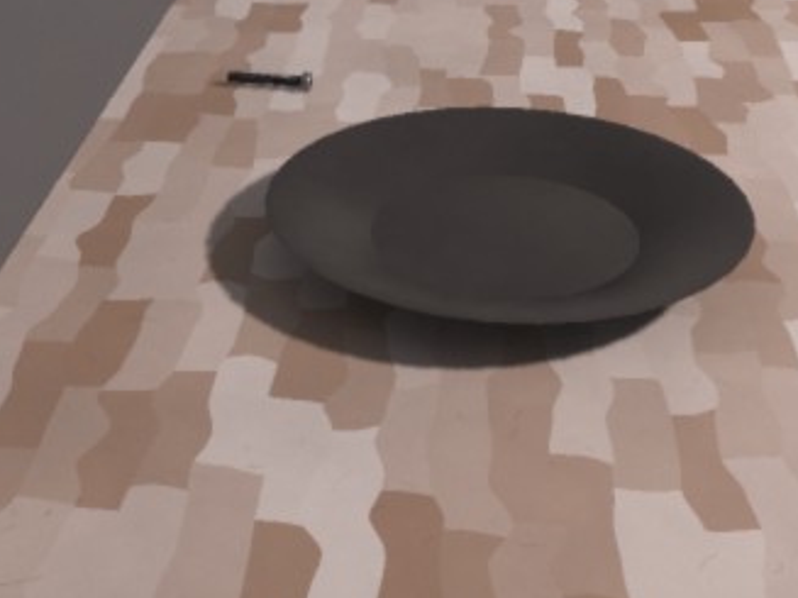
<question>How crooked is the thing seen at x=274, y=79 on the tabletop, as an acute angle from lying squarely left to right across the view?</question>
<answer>~9 deg</answer>
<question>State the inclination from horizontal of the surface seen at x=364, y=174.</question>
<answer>~23 deg</answer>
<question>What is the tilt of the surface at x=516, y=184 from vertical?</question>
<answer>~88 deg</answer>
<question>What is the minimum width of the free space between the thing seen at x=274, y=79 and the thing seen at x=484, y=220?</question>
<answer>~71 millimetres</answer>
